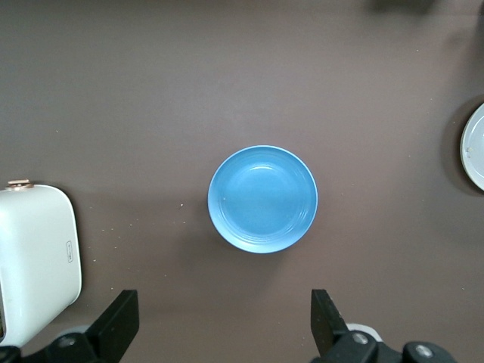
Question: Along the direction of approach, how far does the blue plate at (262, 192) lie ahead of the tips (centimeters)? A rough figure will do.
Answer: 38 centimeters

Question: How far ahead of the fingertips is the white toaster, measured along the gripper's pointing direction (centimeters)? A rough figure will do.
Answer: 26 centimeters

Question: Which way to the blue plate from the tool tip, left or right?
Answer: Right

Question: How far is the white toaster displaced sideways from the gripper fingers (centimeters)? A rough figure will do.
Answer: 29 centimeters left

